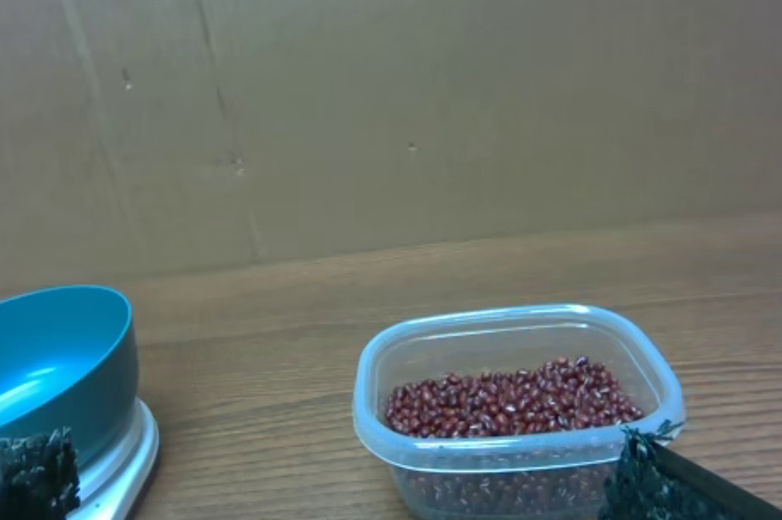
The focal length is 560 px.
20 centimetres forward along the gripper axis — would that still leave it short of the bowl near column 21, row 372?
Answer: yep
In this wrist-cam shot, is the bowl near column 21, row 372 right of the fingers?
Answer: nope
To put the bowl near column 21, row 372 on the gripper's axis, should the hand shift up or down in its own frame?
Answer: down
